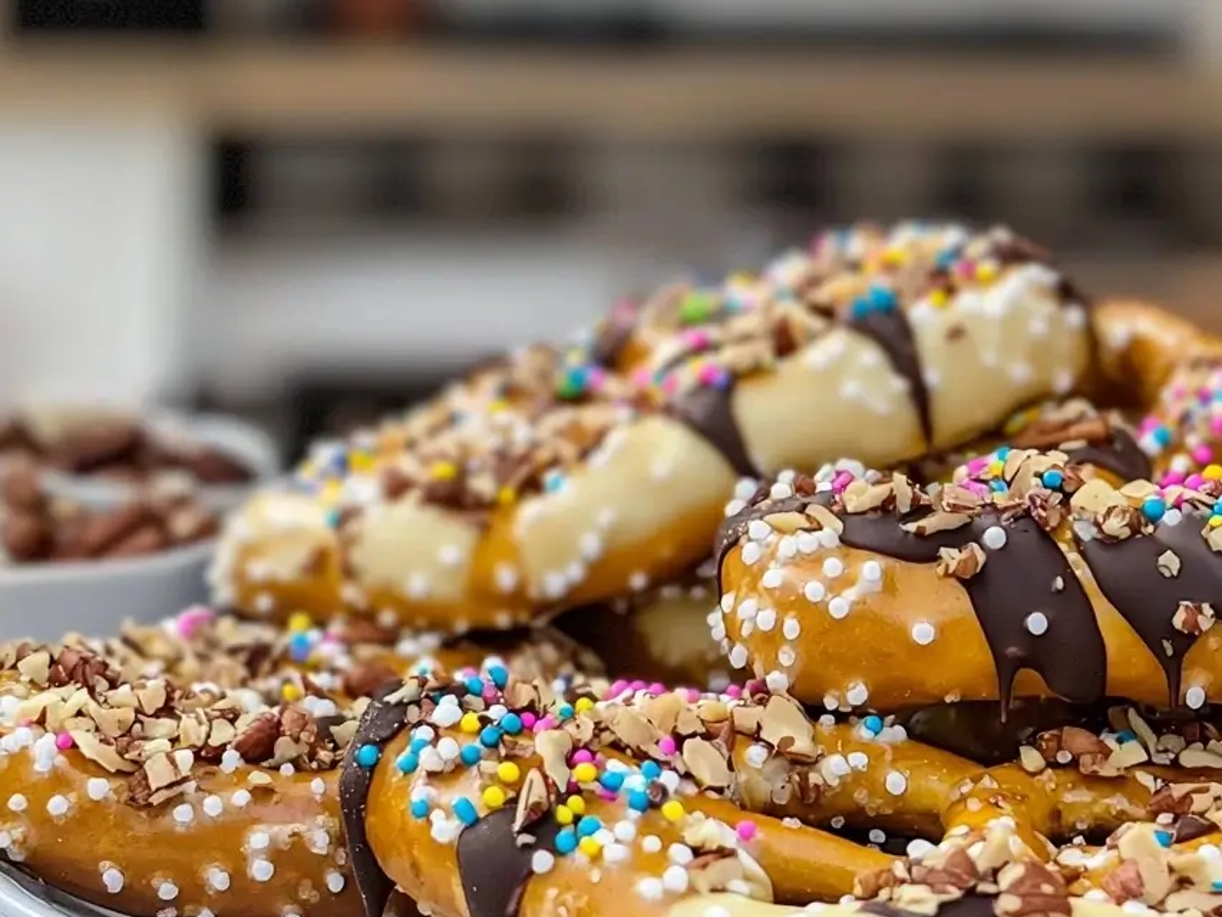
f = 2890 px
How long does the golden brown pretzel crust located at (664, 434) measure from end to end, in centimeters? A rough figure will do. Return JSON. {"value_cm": 9}
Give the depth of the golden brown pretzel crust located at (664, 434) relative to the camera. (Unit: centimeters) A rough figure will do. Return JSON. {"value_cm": 28}
